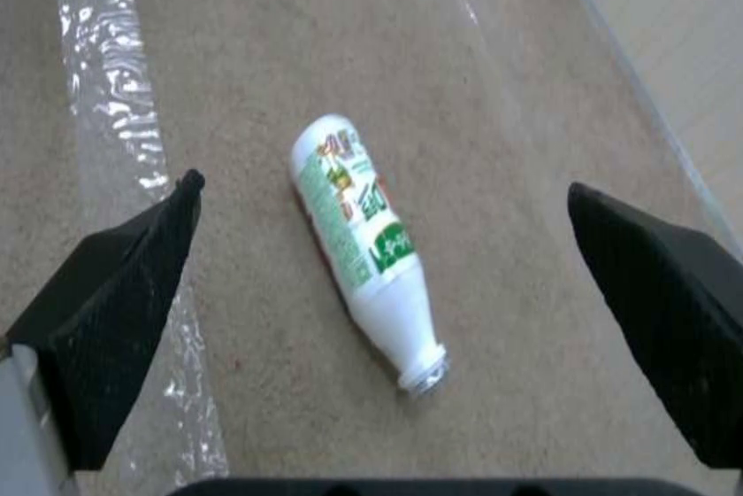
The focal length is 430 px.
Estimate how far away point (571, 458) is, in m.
0.339
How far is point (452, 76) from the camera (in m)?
0.478
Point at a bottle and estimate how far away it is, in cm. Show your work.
Pixel: (363, 240)
Endpoints: (332, 271), (409, 238)
Size in the image = sqrt((409 - 332)**2 + (271 - 238)**2) = 84 px
Actual size ~ 5.2 cm
Depth = focal length * actual size / size in the image = 430 * 5.2 / 84 = 26.6 cm
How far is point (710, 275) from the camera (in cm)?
8.3
